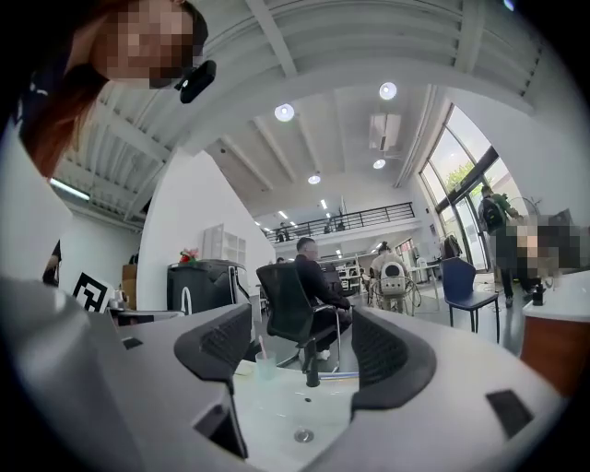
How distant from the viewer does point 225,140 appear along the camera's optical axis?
451.9 centimetres

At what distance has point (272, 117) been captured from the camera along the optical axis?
429.1cm

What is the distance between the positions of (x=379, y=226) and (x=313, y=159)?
14.822 feet

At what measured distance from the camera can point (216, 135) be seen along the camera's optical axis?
1231 mm

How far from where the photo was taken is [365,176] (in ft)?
22.631

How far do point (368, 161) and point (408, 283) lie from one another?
267.21 inches

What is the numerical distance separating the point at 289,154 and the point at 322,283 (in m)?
6.663

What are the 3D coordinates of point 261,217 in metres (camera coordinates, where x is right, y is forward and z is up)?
(-2.309, 8.551, 1.261)

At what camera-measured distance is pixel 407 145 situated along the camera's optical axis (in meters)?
4.277

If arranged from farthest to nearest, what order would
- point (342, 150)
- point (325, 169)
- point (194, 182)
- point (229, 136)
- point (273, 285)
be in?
point (325, 169)
point (342, 150)
point (229, 136)
point (194, 182)
point (273, 285)

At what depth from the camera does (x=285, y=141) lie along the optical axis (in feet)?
17.724

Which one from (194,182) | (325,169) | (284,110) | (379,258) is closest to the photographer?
(379,258)

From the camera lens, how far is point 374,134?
413.1cm

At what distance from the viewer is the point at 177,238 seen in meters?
1.815

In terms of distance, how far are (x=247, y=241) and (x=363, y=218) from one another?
561.3 cm

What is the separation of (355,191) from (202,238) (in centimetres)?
719.5

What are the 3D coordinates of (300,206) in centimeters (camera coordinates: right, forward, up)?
(10.8, 771.2, 169.5)

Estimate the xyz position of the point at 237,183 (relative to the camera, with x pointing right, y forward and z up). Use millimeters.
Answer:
(-3399, 7179, 2984)

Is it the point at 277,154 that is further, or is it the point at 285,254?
the point at 285,254

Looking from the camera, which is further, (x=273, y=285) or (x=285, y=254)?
(x=285, y=254)

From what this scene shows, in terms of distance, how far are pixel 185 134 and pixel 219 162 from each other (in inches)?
208.83

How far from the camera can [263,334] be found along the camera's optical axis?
1921 mm

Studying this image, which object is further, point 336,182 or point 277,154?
point 336,182
